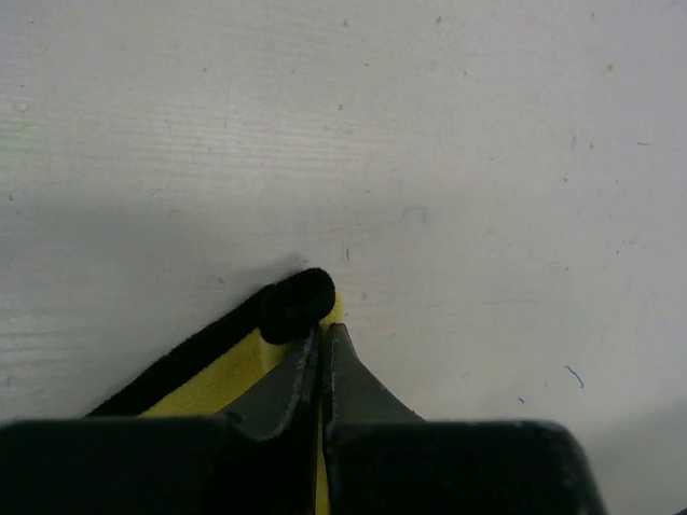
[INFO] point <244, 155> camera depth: 148 mm
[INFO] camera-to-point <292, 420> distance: 70 mm
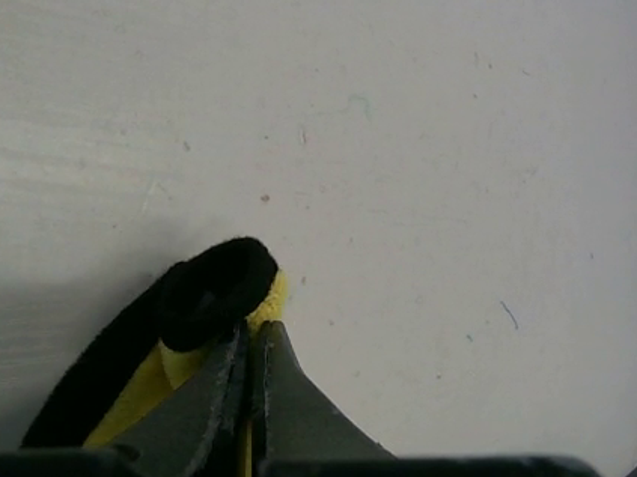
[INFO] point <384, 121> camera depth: 241 mm
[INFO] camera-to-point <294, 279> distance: 197 mm
